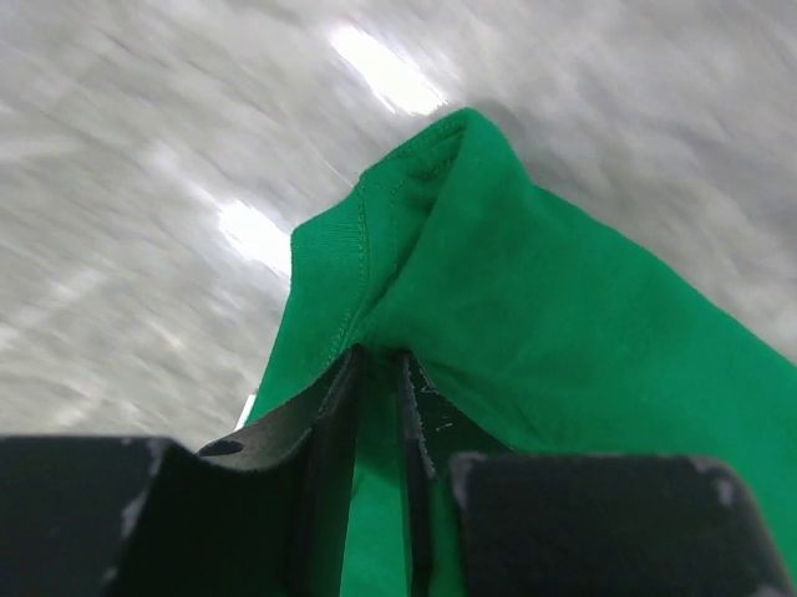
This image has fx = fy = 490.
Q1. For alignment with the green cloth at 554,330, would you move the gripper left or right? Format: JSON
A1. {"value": "right"}

